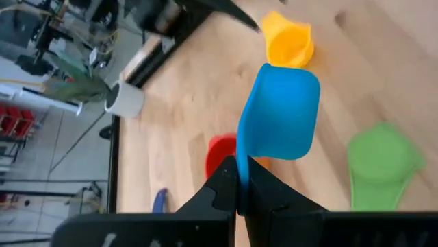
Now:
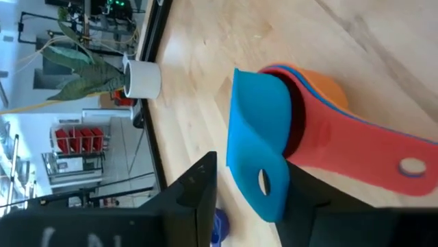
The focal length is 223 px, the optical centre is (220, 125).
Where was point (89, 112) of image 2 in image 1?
[28, 93]
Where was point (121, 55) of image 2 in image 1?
[90, 49]
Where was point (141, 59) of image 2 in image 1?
[128, 81]
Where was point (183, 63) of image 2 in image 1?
[168, 103]
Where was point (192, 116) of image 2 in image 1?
[163, 148]
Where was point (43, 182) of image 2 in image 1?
out of view
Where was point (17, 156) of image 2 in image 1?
out of view
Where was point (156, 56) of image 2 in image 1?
[144, 84]
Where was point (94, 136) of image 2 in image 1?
[21, 119]
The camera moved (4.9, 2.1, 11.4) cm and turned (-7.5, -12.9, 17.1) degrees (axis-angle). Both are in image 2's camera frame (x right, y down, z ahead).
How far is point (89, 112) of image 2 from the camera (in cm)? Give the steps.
In image 1: (28, 93)
Lens distortion: small
With the camera's turn undone = (28, 93) rotated by (7.5, 12.9, -17.1) degrees = (96, 114)
Shift in x = 96 − 89 = 7 px, too small to triangulate
Estimated depth ≈ 440.8 cm
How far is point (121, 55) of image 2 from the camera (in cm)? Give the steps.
In image 1: (90, 49)
Lens distortion: small
With the camera's turn undone = (90, 49) rotated by (7.5, 12.9, -17.1) degrees = (127, 58)
Shift in x = 127 − 121 = 6 px, too small to triangulate
Estimated depth ≈ 430.0 cm
